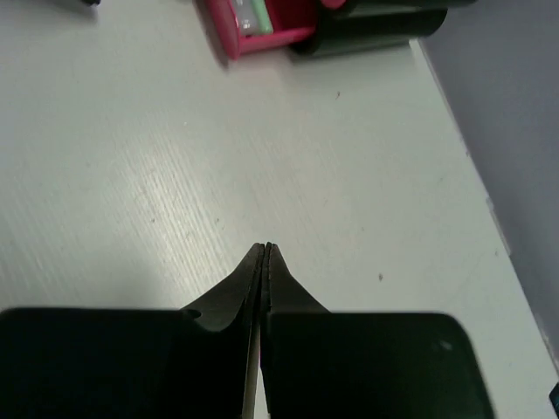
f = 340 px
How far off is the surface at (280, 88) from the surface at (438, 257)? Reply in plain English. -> Close to 0.269m.
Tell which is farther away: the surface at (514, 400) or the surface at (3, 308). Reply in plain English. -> The surface at (514, 400) is further.
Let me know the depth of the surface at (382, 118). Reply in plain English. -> It's 0.406m away.
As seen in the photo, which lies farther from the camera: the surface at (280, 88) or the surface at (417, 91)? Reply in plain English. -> The surface at (417, 91).
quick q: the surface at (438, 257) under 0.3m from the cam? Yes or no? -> no
